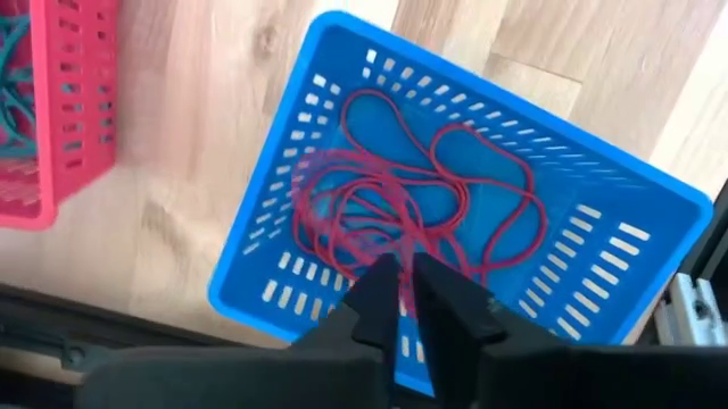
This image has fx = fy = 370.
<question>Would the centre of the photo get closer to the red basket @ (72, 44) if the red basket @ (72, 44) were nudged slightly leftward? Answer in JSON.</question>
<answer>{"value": "no"}</answer>
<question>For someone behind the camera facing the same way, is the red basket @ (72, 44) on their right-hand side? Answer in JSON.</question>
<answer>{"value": "no"}</answer>
